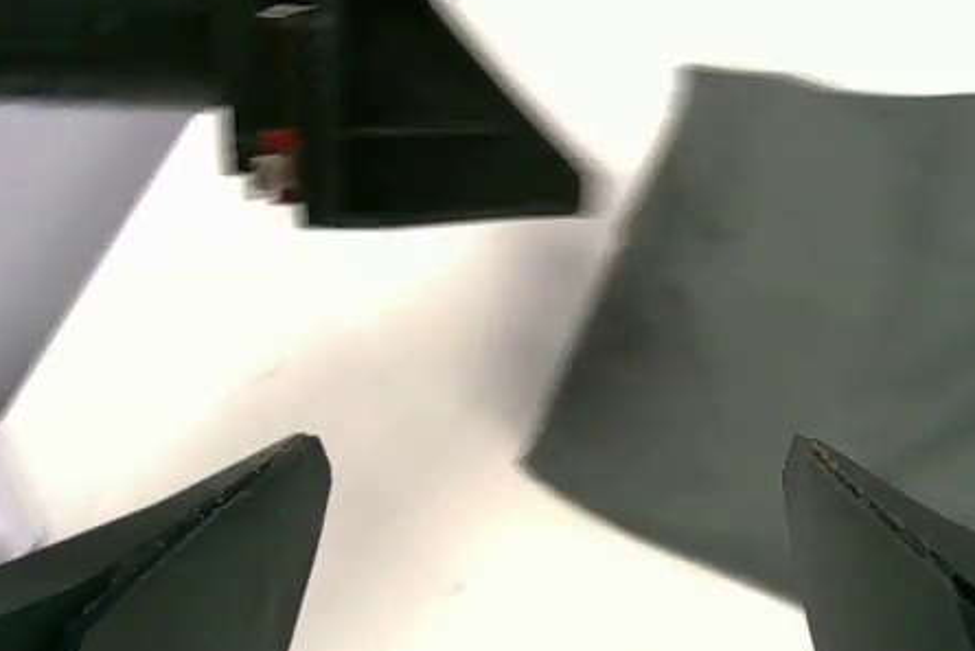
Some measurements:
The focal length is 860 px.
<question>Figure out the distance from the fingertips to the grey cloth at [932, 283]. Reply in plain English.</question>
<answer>Around 23.6cm to the grey cloth at [932, 283].</answer>
